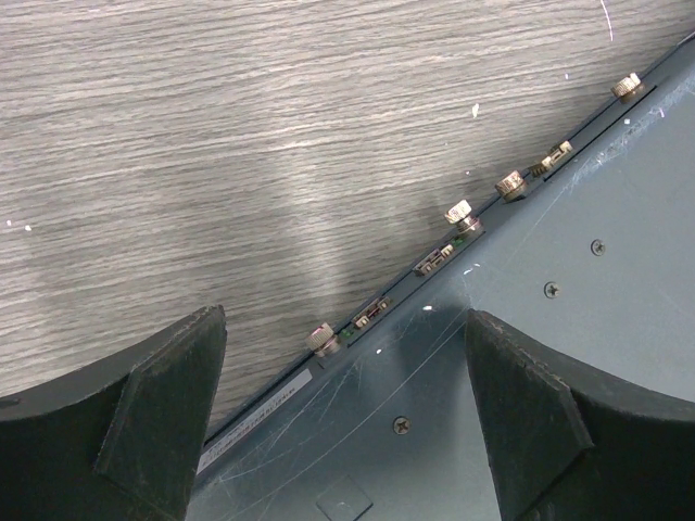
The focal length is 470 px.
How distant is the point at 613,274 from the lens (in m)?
0.165

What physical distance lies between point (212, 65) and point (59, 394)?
0.146 metres

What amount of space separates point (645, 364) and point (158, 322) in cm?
17.9

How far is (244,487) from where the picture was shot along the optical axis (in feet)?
0.461

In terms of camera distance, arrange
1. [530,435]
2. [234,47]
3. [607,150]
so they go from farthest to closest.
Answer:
[234,47] > [607,150] > [530,435]

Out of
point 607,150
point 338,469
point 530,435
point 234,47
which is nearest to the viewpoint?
point 530,435

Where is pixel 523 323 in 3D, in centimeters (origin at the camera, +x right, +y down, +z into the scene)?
(6.0, 2.2, 15.8)

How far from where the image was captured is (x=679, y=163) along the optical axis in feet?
0.563

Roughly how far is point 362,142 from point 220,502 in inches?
5.52

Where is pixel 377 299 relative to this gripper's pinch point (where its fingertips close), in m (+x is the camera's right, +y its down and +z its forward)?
(0.012, -0.004, 0.025)

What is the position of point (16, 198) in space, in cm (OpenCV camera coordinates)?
(-12.2, -2.3, 17.2)

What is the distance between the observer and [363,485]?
14.6 centimetres

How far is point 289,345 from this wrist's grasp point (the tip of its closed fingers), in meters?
0.045

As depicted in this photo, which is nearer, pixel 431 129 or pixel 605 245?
pixel 605 245

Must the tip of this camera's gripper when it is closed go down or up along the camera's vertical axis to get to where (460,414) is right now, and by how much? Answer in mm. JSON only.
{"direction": "down", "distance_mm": 32}

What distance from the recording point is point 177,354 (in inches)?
4.31

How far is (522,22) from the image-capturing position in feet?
0.687

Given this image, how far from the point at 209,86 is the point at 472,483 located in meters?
0.174

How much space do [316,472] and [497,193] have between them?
0.129 meters

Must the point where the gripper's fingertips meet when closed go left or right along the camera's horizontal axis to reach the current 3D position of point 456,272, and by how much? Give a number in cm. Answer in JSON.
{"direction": "right", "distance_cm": 3.8}

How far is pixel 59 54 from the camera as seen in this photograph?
0.177m

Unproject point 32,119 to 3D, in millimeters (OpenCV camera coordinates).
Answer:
(-118, -52, 174)

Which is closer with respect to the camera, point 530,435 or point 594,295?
point 530,435

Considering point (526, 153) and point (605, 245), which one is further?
point (526, 153)

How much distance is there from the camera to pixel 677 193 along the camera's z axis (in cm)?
17.1

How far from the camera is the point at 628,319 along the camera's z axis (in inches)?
6.48

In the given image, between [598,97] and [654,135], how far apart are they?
2.06 inches
